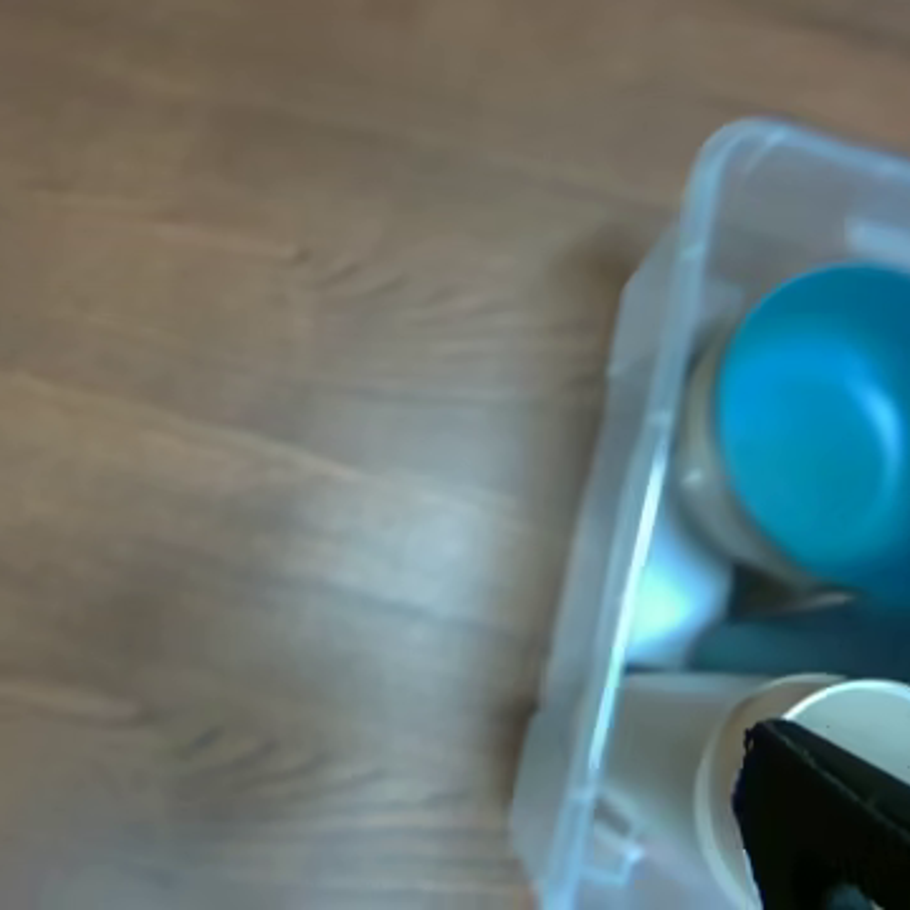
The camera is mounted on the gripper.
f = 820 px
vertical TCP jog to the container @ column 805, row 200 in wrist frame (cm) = up 0.7
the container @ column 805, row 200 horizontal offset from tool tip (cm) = right 23.2
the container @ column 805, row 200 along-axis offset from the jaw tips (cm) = 35.7
